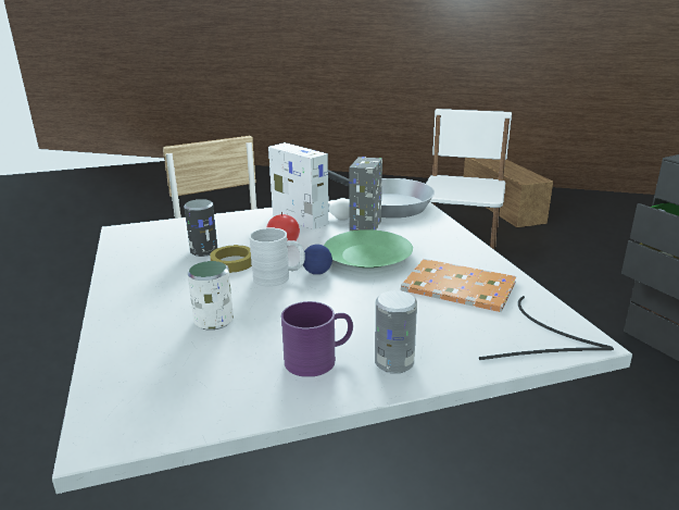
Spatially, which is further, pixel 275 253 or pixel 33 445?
pixel 33 445

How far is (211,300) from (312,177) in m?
0.514

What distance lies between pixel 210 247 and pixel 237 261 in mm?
114

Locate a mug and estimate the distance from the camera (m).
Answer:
[272,257], 1.184 m

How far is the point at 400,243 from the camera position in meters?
1.369

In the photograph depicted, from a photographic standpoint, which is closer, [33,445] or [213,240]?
[213,240]

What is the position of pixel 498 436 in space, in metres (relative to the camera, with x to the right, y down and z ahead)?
(0.577, 0.660, 2.091)

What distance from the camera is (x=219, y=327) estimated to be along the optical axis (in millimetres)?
1059

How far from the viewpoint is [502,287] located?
46.03 inches

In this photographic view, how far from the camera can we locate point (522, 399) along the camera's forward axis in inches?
89.58

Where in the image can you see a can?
(211, 295)

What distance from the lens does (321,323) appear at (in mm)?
978

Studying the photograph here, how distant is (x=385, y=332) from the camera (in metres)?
0.903

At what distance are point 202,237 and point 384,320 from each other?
0.598 metres

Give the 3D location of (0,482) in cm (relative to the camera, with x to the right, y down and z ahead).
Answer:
(-113.7, 76.2, 192.4)

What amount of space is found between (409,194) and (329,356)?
0.883 metres

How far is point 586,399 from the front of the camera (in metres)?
2.271

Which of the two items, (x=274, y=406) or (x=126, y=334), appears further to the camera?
(x=126, y=334)

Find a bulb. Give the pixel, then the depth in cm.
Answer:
(340, 209), 151.5 cm

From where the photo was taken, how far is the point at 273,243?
117.3 centimetres

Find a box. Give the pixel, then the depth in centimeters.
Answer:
(365, 194), 141.3 centimeters
